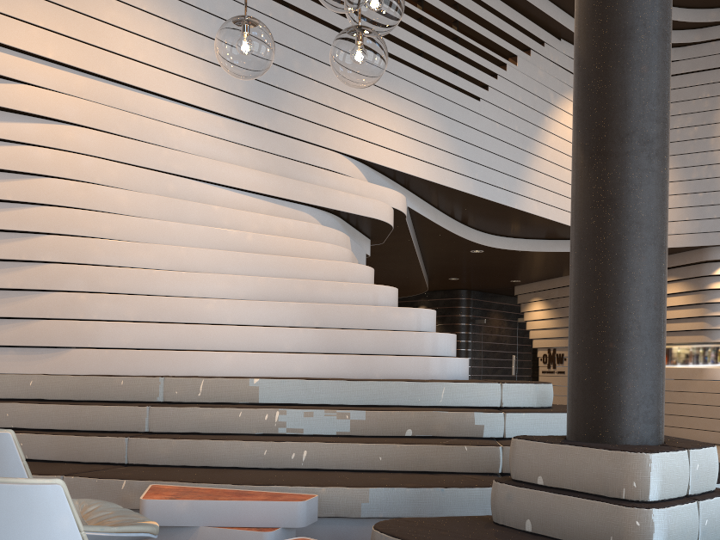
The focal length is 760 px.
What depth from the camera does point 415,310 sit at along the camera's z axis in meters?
5.56

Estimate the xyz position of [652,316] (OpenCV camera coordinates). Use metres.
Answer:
(1.12, 0.18, 2.89)

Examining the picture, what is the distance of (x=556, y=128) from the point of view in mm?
9813

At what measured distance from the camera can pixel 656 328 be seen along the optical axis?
2898 millimetres

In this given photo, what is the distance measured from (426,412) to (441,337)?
0.96 m

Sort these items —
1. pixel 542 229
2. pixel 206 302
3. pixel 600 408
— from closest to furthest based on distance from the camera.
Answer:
pixel 600 408 → pixel 206 302 → pixel 542 229

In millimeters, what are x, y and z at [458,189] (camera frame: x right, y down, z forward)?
(1045, -836, 8164)

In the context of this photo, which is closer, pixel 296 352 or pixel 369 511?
pixel 369 511

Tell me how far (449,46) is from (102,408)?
5.38 m

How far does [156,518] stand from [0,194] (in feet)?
8.25

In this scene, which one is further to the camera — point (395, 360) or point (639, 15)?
point (395, 360)

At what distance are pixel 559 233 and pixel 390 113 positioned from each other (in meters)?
4.06

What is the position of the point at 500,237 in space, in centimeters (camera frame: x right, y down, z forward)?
(197, -44, 1075)

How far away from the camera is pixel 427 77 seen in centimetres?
787

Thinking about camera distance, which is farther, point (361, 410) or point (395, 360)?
point (395, 360)

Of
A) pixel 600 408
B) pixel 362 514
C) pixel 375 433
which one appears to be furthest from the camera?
pixel 375 433

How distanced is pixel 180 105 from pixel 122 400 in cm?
221

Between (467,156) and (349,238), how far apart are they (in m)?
2.12

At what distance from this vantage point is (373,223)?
7271 millimetres

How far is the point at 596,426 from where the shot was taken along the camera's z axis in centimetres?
286

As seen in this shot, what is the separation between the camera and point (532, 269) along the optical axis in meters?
12.9

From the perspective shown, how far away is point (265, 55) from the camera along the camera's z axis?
7.20ft

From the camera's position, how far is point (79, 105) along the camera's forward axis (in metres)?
5.10
